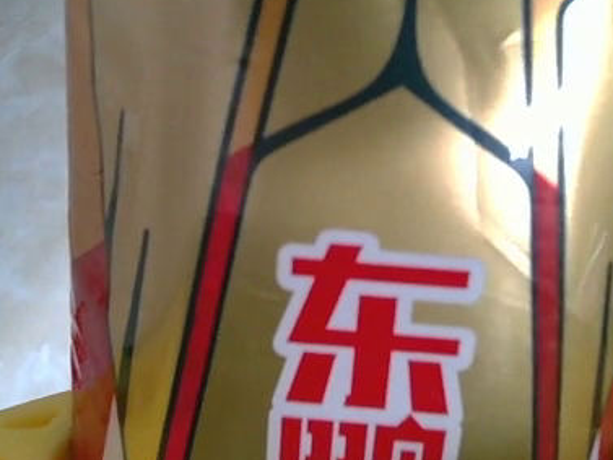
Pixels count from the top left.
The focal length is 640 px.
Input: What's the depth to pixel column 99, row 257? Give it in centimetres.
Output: About 6.3 centimetres.
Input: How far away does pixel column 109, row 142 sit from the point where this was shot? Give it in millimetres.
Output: About 60 millimetres.
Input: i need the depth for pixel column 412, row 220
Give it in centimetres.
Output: About 5.5 centimetres.
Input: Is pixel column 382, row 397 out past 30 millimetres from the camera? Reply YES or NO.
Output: YES.
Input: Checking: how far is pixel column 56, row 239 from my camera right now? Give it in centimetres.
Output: About 28.8 centimetres.
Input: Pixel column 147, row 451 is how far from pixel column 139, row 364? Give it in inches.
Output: About 0.3 inches.
